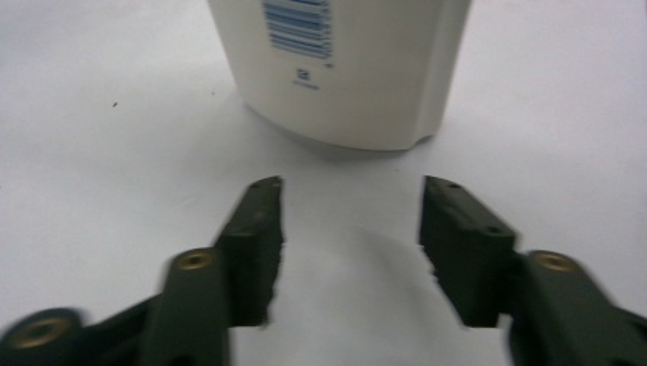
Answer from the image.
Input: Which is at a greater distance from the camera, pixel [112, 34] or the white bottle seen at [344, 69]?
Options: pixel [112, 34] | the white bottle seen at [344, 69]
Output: pixel [112, 34]
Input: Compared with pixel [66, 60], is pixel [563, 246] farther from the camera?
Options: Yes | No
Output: No
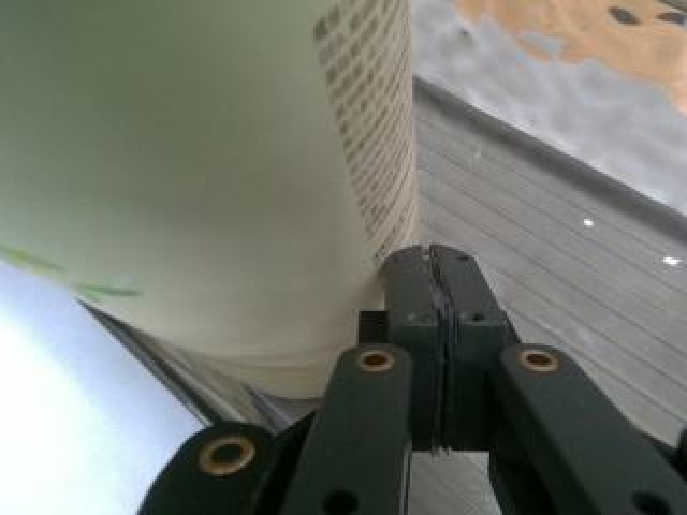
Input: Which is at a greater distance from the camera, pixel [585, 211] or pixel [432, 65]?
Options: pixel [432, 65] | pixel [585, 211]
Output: pixel [432, 65]
